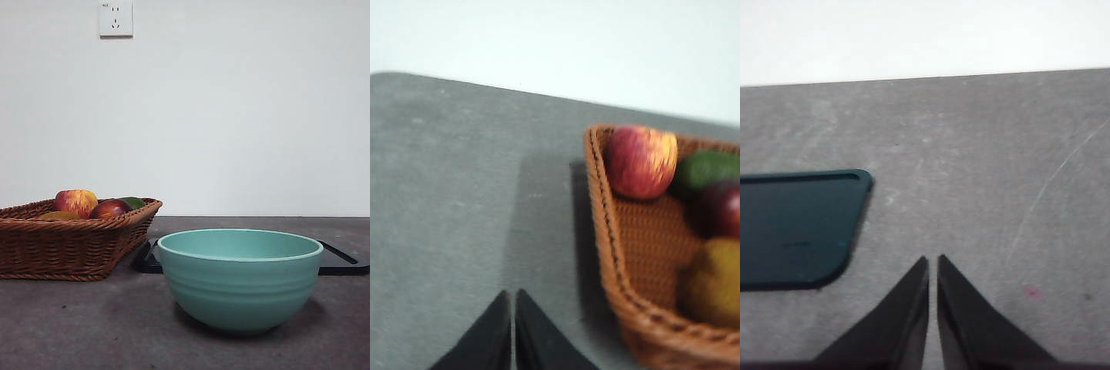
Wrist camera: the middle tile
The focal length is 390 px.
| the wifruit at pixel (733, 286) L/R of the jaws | right |
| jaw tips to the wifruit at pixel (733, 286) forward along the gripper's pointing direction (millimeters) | 111 |
